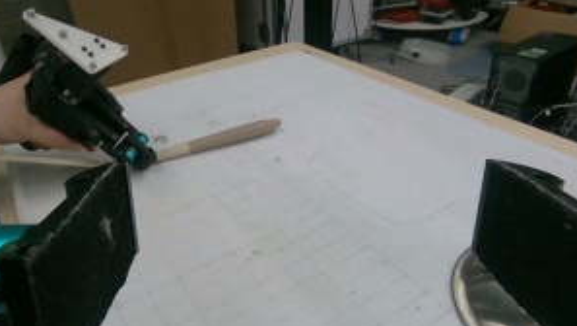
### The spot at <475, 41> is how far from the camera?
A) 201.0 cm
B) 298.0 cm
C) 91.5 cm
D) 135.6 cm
B

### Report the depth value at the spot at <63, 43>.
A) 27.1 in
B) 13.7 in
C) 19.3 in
B

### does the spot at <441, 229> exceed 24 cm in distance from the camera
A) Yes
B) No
A

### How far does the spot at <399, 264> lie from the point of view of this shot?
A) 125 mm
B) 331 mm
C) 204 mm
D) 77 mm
B

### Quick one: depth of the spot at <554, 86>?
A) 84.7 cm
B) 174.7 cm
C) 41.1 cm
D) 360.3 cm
B

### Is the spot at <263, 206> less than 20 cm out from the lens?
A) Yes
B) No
B

